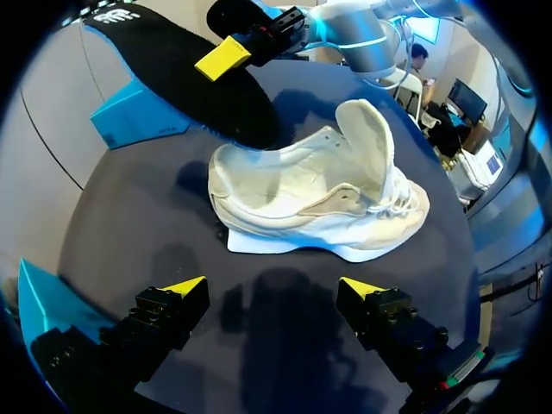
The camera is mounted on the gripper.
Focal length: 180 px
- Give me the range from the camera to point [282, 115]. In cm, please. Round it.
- Around 37cm.
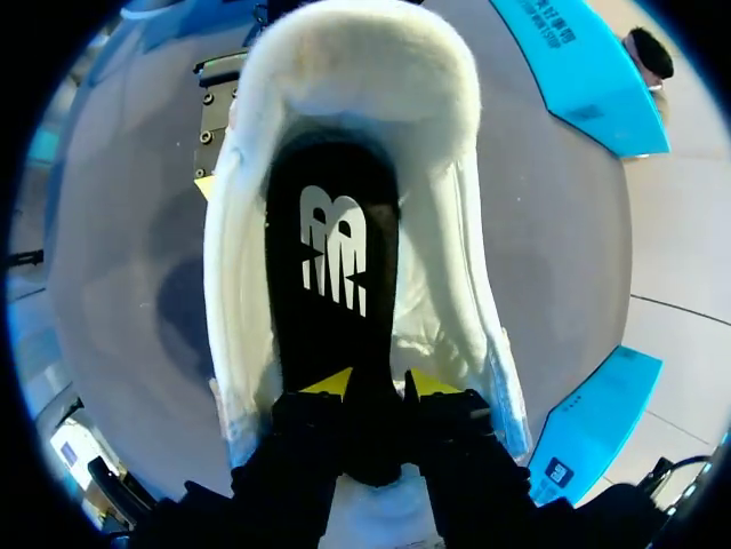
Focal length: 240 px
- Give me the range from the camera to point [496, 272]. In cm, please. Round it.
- Around 18cm.
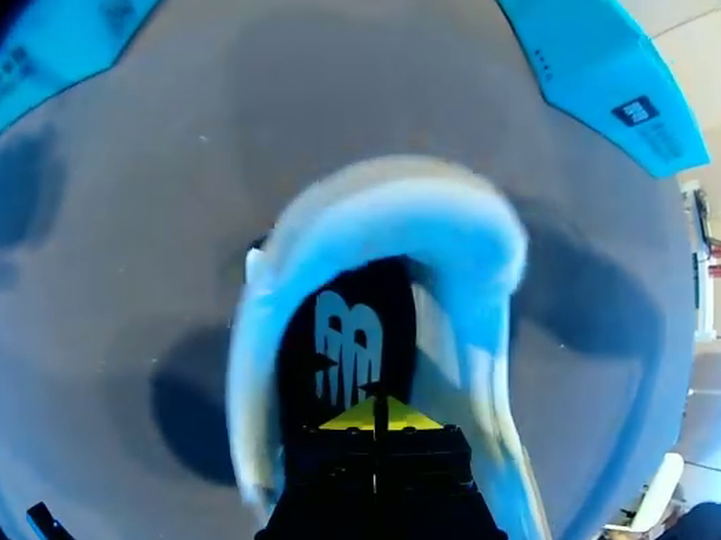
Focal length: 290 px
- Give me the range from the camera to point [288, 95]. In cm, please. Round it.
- Around 16cm.
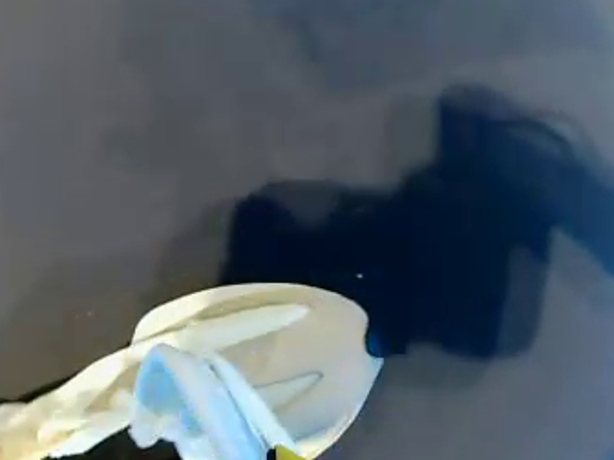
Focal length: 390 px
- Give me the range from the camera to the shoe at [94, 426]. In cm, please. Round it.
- Around 15cm.
